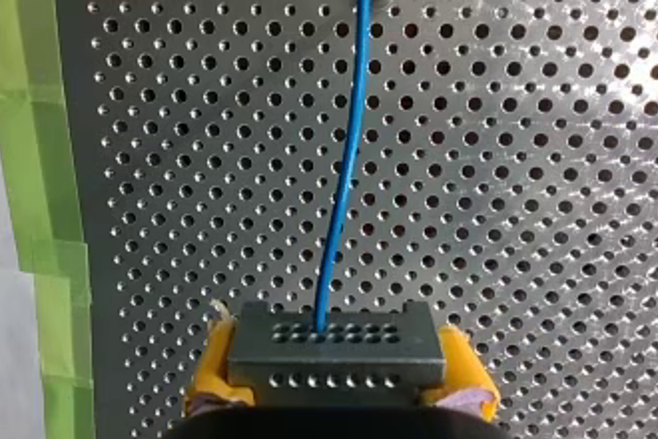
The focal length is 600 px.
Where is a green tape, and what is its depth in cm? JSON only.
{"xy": [18, 20], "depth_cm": 36.9}
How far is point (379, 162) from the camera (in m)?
0.37
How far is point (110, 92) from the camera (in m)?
0.38
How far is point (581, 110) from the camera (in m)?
0.35
